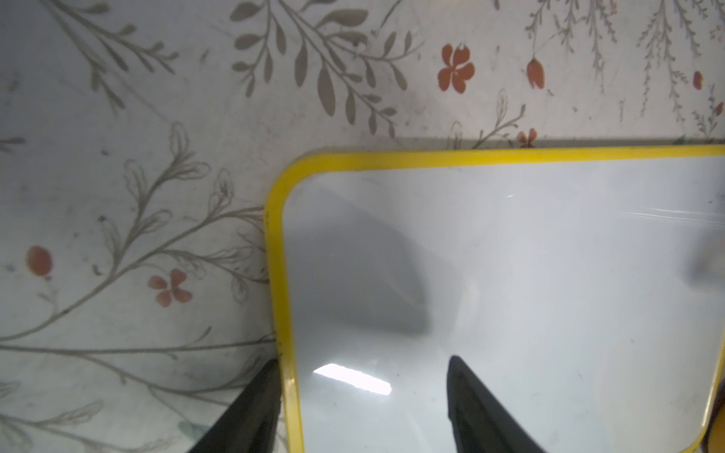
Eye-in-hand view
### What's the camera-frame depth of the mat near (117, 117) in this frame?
7 cm.

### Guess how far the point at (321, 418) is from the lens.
11 cm.

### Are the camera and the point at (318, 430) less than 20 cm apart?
Yes.

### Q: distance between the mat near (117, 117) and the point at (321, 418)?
12 cm.

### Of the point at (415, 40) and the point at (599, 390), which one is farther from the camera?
The point at (599, 390).

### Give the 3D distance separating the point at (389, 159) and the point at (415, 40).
4 cm.

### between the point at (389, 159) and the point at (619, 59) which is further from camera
The point at (619, 59).

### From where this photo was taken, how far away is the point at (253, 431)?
7 cm.

